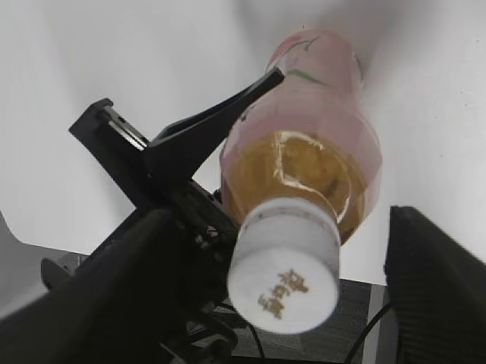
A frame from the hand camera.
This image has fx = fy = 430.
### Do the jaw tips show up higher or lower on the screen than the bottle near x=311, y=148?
In the photo, the jaw tips appear lower than the bottle near x=311, y=148.

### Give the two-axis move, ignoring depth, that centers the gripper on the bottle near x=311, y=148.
Move 0.4 inches to the right and 0.5 inches up.

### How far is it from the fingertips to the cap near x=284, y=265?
0.3 inches.

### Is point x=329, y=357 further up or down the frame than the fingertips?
Point x=329, y=357 is further down in the frame.

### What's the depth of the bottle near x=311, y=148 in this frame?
The camera is 5.8 inches from the bottle near x=311, y=148.

